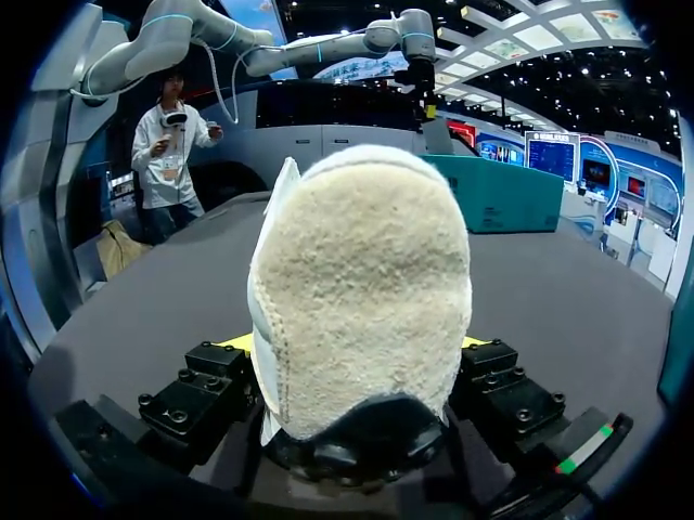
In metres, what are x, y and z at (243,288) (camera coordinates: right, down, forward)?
(-0.112, 0.041, 0.218)

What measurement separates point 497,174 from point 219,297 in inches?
17.99

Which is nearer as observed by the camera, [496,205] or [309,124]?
[496,205]

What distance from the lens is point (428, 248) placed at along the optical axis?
0.163 ft

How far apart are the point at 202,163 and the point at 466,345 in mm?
2981

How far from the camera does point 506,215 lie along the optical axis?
37.7cm

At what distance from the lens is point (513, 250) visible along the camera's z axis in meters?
0.309

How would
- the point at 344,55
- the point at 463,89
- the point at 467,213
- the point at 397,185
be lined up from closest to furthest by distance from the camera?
the point at 397,185 < the point at 467,213 < the point at 344,55 < the point at 463,89

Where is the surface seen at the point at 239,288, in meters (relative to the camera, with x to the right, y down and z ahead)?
(-0.117, 0.040, 0.216)

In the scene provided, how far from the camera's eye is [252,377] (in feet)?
0.256

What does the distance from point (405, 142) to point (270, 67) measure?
2.212 meters

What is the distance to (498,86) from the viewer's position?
3976 millimetres

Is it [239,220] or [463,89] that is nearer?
[239,220]

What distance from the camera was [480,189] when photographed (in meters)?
0.356

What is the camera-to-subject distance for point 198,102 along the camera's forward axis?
202.2 centimetres

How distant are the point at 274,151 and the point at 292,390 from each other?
103.16 inches

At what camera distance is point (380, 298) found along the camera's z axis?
0.165 feet

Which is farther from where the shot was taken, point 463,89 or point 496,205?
point 463,89

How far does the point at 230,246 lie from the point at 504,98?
23.631 ft

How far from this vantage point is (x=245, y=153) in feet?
7.313

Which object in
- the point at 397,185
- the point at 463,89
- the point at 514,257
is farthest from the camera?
the point at 463,89

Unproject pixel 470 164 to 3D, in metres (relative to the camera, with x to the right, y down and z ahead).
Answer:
(0.220, -0.160, 0.368)

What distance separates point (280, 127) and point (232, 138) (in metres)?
0.582
